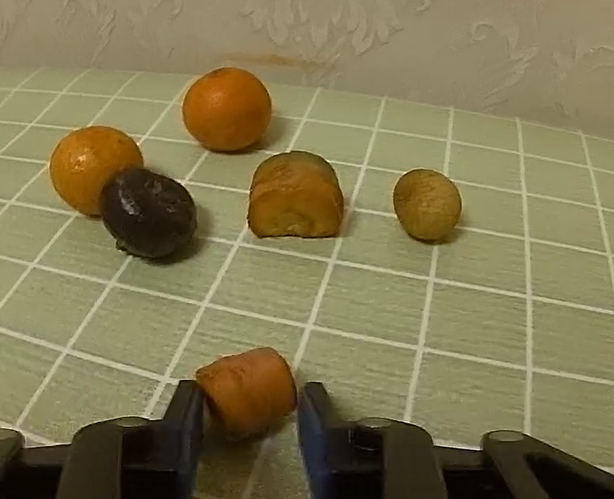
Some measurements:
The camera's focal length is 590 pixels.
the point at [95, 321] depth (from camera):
20.3 cm.
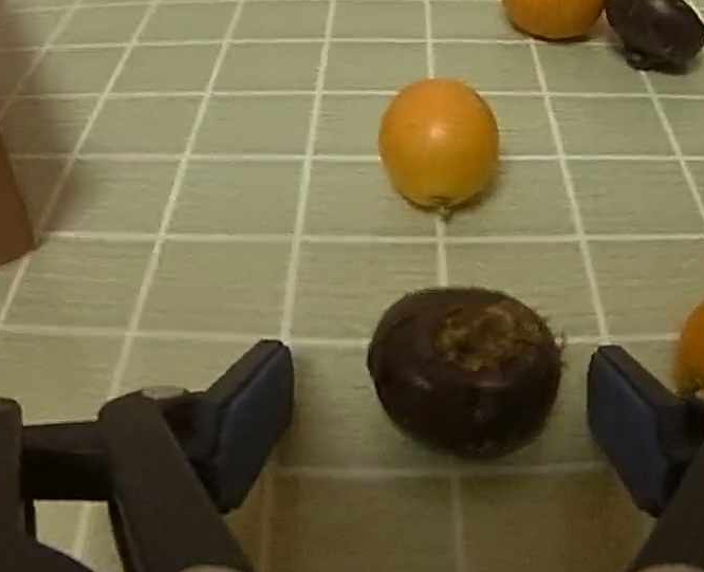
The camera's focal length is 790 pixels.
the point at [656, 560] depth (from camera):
6.6 cm.
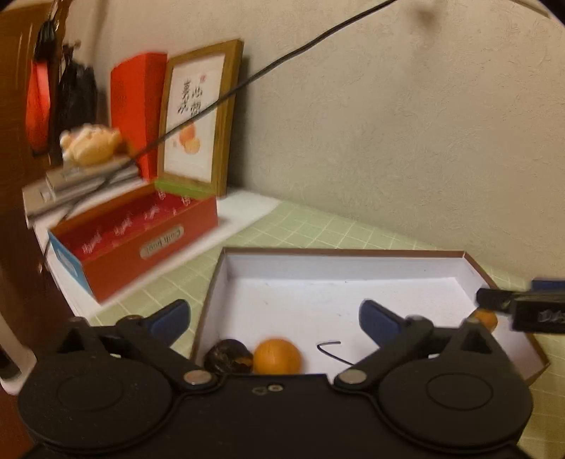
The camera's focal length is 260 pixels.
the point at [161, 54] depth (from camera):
53.0 cm.
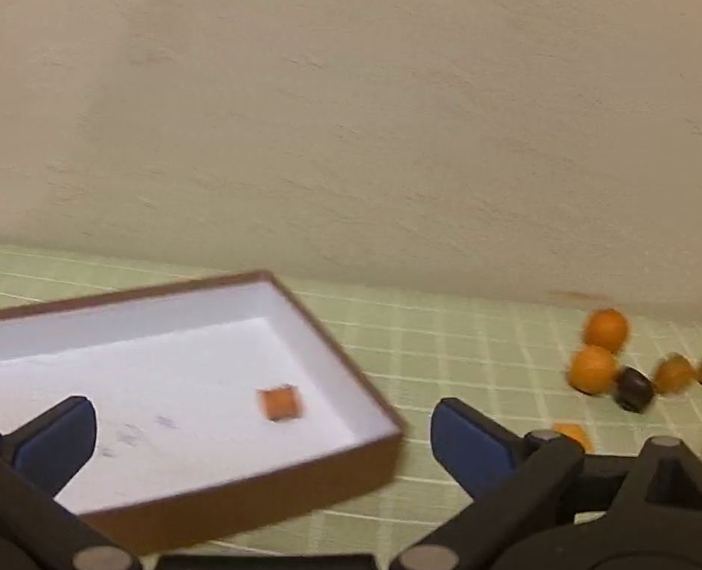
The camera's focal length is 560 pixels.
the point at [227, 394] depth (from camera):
37.2 cm.
